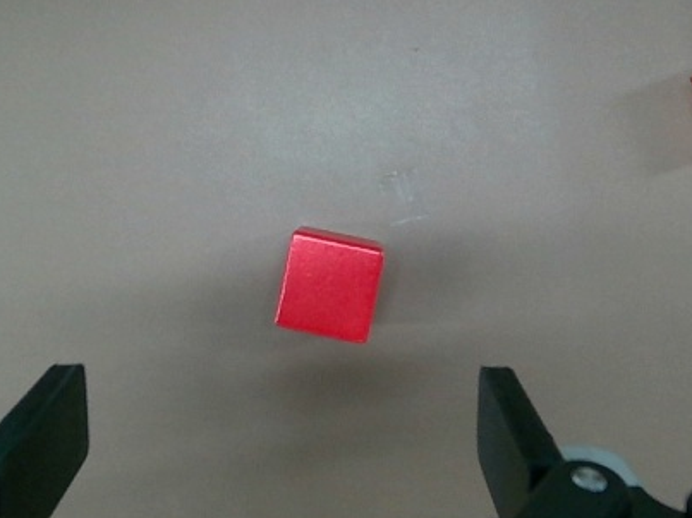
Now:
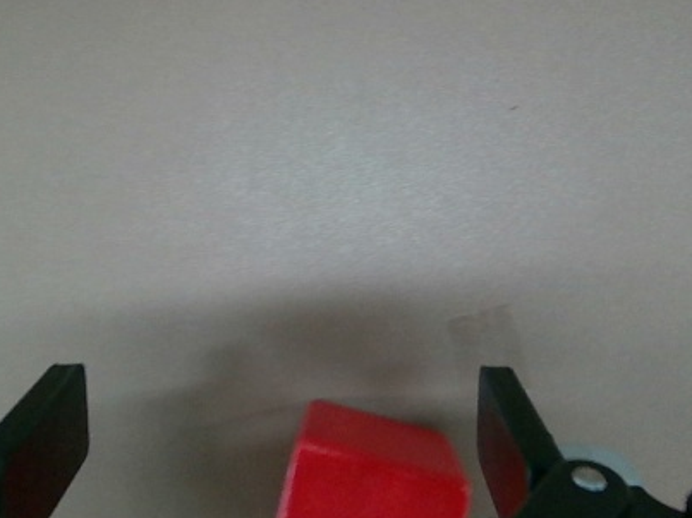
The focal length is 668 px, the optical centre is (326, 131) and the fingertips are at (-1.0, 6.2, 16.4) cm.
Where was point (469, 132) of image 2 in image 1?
[389, 66]
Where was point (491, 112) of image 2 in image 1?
[403, 52]
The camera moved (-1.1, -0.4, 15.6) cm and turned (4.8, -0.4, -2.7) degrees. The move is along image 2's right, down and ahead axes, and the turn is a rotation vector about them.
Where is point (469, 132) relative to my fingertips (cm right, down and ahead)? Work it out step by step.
Same point in image 1: (389, 66)
Lens distortion: small
Without the rotation = (389, 66) rotated by (-4.8, 0.4, 2.7) degrees = (395, 125)
Disparity in x = 395 − 469 = -74 px
Pixels from centre = 395 − 326 = 69 px
Depth = (focal length × move right − pixels from centre × move ahead) / disparity = (668 × (-1.1) − 69 × 15.6) / (-74) = (-734.8 − 1076.4) / (-74) = -1811.2 / (-74) = 24.5 cm
Right of the camera = (x − centre x) × depth / focal length = (469 − 326) × 24.5 / 668 = 5.2 cm
Down from the camera = (y − centre y) × depth / focal length = (132 − 131) × 24.5 / 668 = 0.0 cm
From the fingertips = (right, down, depth) − fingertips = (5.2, 0.0, 24.5) − (-1.0, 6.2, 16.4) = (6.2, -6.2, 8.1) cm
Between the fingers? no
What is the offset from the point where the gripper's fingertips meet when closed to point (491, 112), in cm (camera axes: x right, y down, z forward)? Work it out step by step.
Same point in image 1: (403, 52)
Lens distortion: small
Without the rotation = (403, 52) rotated by (-4.8, 0.4, 2.7) degrees = (410, 112)
Disparity in x = 410 − 491 = -81 px
Pixels from centre = 410 − 326 = 84 px
Depth = (focal length × move right − pixels from centre × move ahead) / disparity = (668 × (-1.1) − 84 × 15.6) / (-81) = (-734.8 − 1310.4) / (-81) = -2045.2 / (-81) = 25.2 cm
Right of the camera = (x − centre x) × depth / focal length = (491 − 326) × 25.2 / 668 = 6.2 cm
Down from the camera = (y − centre y) × depth / focal length = (112 − 131) × 25.2 / 668 = -0.7 cm
From the fingertips = (right, down, depth) − fingertips = (6.2, -0.7, 25.2) − (-1.0, 6.2, 16.4) = (7.2, -6.9, 8.8) cm
Between the fingers? no
